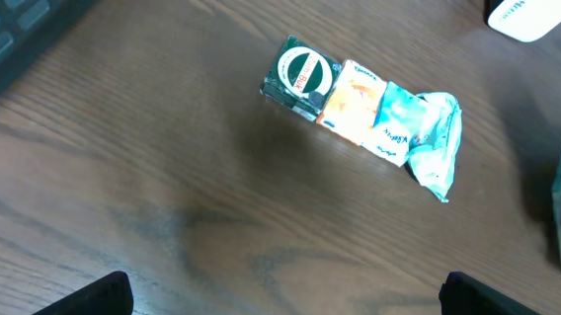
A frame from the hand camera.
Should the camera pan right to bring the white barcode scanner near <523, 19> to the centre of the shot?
Yes.
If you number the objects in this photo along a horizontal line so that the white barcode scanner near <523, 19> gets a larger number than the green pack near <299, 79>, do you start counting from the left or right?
Left.
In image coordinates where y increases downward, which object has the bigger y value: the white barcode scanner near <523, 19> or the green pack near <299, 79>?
The green pack.
